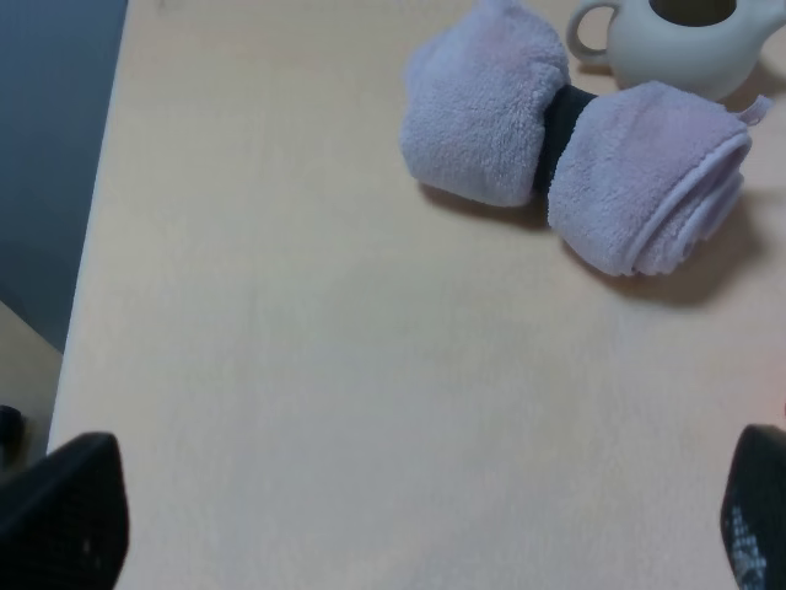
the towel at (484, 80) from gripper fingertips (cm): 29.7
